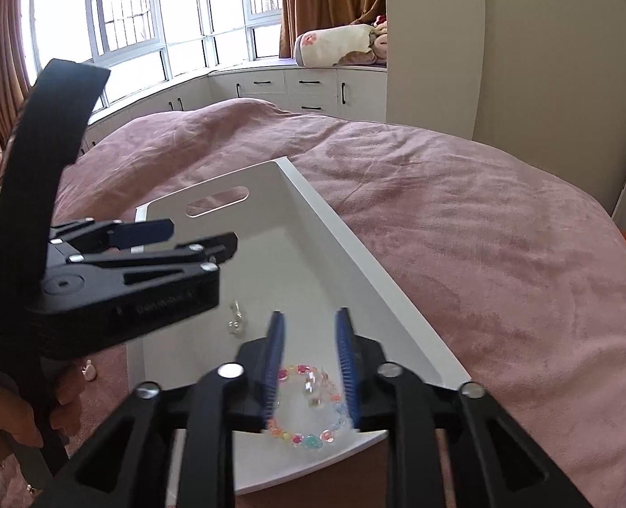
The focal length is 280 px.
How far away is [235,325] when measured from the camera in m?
0.271

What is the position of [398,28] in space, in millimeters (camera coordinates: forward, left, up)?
(761, -331, 865)

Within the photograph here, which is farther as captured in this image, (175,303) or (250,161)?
(250,161)

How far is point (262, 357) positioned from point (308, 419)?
0.156m

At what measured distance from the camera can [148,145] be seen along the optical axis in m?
0.525

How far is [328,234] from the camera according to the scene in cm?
22.1

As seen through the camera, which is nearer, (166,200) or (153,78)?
(166,200)

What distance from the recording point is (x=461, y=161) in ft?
1.479

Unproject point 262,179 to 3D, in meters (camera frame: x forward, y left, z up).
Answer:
(0.315, 0.060, 0.088)

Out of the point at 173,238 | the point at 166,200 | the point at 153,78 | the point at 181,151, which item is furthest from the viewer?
the point at 153,78

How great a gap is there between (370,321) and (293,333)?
0.093 metres

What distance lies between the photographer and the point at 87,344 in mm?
64

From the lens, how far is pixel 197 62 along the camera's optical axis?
7.049 feet

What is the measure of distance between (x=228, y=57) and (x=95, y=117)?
1550 millimetres

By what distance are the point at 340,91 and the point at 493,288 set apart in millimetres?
1472

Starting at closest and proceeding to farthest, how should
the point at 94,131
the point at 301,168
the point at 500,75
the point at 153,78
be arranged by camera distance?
the point at 301,168, the point at 500,75, the point at 94,131, the point at 153,78

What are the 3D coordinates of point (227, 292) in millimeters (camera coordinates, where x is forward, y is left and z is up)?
(303, 97, -45)

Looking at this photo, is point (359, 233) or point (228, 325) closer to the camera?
point (228, 325)

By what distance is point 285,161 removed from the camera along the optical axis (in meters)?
0.303

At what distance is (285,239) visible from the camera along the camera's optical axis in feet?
1.166

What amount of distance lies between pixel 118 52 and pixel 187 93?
86.4 cm

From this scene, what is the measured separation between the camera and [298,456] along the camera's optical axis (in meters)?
0.178

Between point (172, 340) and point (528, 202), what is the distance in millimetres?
556
